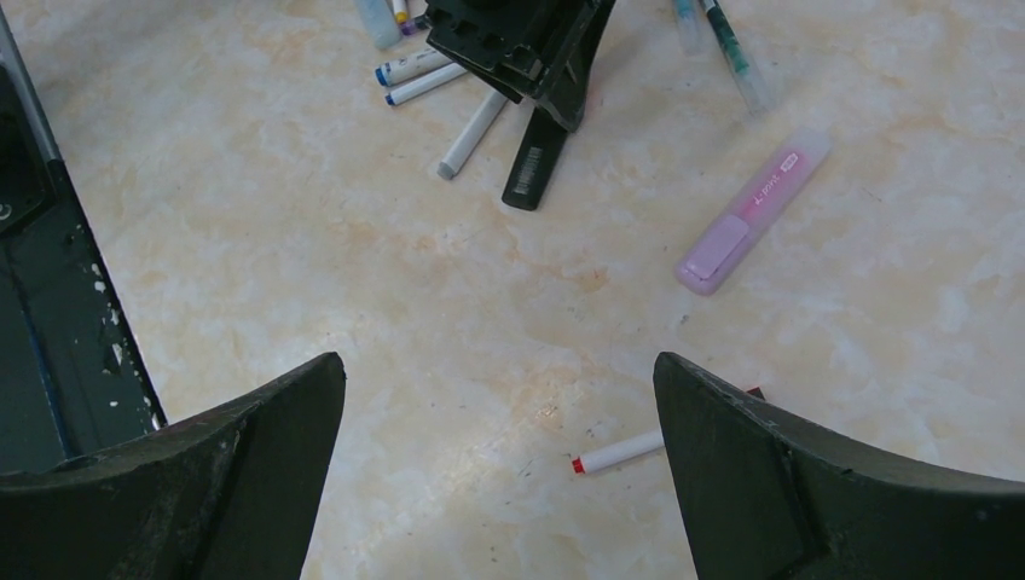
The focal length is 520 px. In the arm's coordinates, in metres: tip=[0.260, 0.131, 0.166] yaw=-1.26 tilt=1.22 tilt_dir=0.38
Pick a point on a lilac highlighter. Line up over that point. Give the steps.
Lilac highlighter: pixel (731, 236)
Spot straight below the gripper: (554, 423)
Error right in the picture ~ 0.104 m
Error up in the picture ~ 0.097 m
Picture right, in the arm's axes = (cos(yaw), sin(yaw)) = (cos(-1.26), sin(-1.26)) = (0.306, -0.952)
Picture up, in the arm's axes = (-sin(yaw), cos(yaw)) = (0.952, 0.306)
Move = error right * picture right + error up * picture up = 0.104 * (0.306, -0.952) + 0.097 * (0.952, 0.306) = (0.124, -0.069) m
New position = tip + move = (0.260, 0.131) + (0.124, -0.069) = (0.384, 0.062) m
Distance to move = sqrt(0.124**2 + (-0.069)**2) = 0.142 m
Lined up before moving (within 0.02 m)? 0.142 >= 0.02, so no
